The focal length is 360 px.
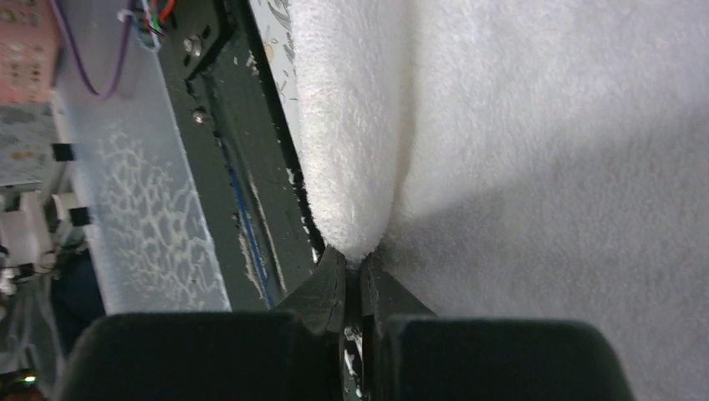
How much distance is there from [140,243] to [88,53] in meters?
0.244

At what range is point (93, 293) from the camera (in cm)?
71.2

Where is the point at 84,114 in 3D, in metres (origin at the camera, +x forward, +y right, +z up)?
(0.494, -0.377, 0.124)

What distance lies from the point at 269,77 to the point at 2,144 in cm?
187.7

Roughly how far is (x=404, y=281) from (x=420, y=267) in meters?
0.010

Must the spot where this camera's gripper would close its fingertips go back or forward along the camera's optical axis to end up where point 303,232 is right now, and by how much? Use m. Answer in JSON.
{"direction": "forward", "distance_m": 0.074}

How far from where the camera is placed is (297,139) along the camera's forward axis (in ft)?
0.700

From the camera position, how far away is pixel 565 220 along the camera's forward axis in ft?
0.403

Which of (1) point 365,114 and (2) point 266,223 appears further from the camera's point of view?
(2) point 266,223

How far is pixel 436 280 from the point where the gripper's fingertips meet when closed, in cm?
3.8

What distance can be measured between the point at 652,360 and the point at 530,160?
7.3 cm

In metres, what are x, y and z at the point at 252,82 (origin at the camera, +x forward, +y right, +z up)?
(0.231, -0.067, 0.079)

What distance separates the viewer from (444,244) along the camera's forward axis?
14.8 centimetres

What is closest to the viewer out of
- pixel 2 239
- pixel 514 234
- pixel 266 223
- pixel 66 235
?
pixel 514 234

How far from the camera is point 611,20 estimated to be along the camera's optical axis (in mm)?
108

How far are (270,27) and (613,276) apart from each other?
209 millimetres

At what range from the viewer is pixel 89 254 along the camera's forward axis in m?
0.611

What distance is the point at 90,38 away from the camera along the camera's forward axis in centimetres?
42.3

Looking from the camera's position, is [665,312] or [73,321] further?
[73,321]

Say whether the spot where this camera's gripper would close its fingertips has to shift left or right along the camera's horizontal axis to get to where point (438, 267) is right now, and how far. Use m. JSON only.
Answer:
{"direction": "right", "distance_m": 0.035}

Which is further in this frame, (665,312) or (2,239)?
(2,239)

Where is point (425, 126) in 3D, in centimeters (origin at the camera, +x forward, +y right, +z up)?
(13.8, 2.6, 3.0)

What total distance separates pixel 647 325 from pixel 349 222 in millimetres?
102

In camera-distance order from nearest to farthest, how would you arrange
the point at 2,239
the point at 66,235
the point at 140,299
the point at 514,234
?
1. the point at 514,234
2. the point at 140,299
3. the point at 66,235
4. the point at 2,239

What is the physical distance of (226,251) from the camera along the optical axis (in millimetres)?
281

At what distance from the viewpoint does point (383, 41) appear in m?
0.123

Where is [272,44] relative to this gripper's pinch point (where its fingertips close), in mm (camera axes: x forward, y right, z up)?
(64, -50, 112)
